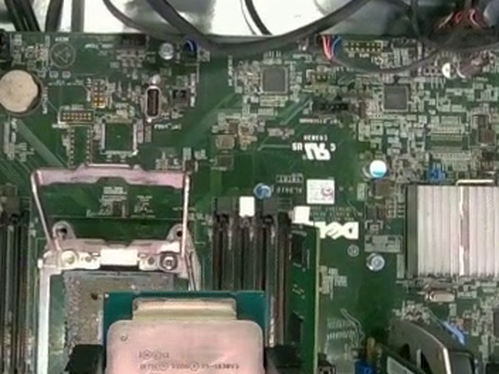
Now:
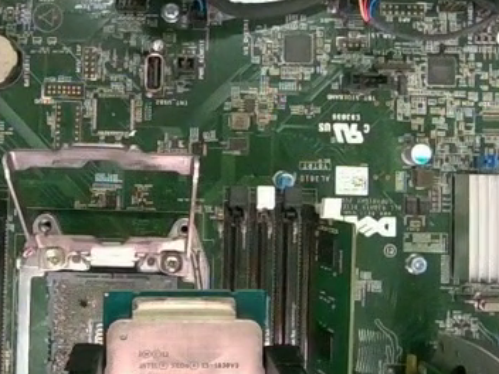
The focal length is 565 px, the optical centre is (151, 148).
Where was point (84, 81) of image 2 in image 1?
[93, 109]
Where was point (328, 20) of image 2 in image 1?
[299, 56]
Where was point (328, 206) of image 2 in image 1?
[298, 212]
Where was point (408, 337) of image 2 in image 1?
[369, 324]
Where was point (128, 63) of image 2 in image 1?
[130, 93]
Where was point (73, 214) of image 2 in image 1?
[85, 221]
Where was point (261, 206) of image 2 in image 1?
[243, 213]
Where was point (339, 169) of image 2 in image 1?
[310, 181]
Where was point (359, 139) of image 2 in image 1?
[326, 156]
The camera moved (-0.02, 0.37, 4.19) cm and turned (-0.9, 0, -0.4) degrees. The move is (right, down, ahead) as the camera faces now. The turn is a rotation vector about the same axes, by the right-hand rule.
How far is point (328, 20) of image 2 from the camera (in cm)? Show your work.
Match in image 1: (299, 56)
Lens distortion: small
With the camera's turn undone = (299, 56) rotated by (0.9, 0, 0.4) degrees = (300, 48)
Shift in x = 300 - 328 = -28 px
Pixels from centre = 300 - 151 = 149 px
Depth = (focal length × move right - pixels from centre × move ahead) / shift = (565 × (-0.02) - 149 × 4.19) / (-28) = (-11.3 - 624.31) / (-28) = -635.61 / (-28) = 22.7 cm
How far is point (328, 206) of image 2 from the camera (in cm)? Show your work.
Match in image 1: (298, 212)
Lens distortion: small
With the camera's turn undone = (298, 212) rotated by (0.9, 0, 0.4) degrees = (297, 204)
Shift in x = 297 - 328 = -31 px
Pixels from centre = 297 - 151 = 146 px
Depth = (focal length × move right - pixels from centre × move ahead) / shift = (565 × (-0.02) - 146 × 4.19) / (-31) = (-11.3 - 611.74) / (-31) = -623.04 / (-31) = 20.1 cm
